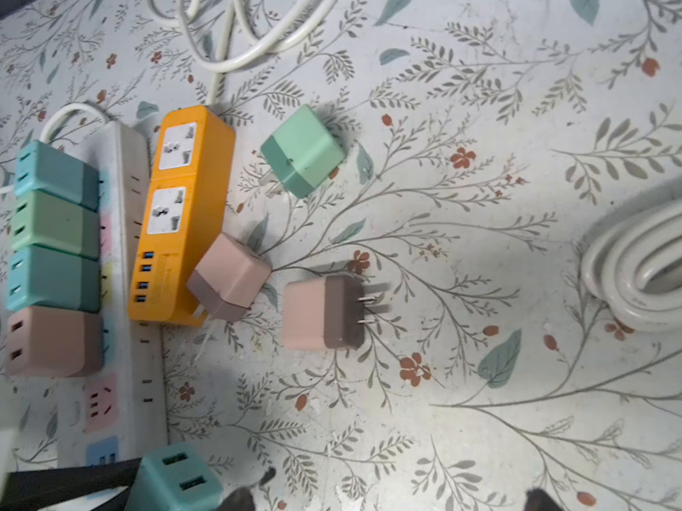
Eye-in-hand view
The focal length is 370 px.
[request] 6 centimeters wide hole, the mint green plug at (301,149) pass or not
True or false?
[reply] True
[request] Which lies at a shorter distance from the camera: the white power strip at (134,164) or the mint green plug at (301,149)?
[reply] Pretty sure it's the mint green plug.
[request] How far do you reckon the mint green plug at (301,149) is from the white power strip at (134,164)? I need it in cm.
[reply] It comes to 18.8 centimeters.
